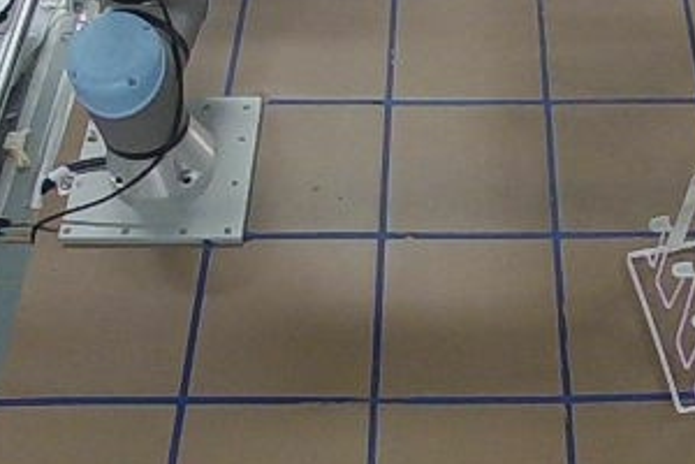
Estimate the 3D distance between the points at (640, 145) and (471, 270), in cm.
32.9
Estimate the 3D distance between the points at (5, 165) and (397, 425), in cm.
168.0
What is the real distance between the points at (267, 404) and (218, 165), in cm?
36.5
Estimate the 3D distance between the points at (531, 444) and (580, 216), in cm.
33.7
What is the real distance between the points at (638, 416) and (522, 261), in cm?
25.9
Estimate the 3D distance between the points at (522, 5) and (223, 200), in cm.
58.2
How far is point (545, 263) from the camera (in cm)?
115.6
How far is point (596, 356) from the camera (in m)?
1.091
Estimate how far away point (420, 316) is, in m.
1.120
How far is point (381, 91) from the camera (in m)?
1.309
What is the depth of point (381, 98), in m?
1.304
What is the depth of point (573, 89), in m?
1.308
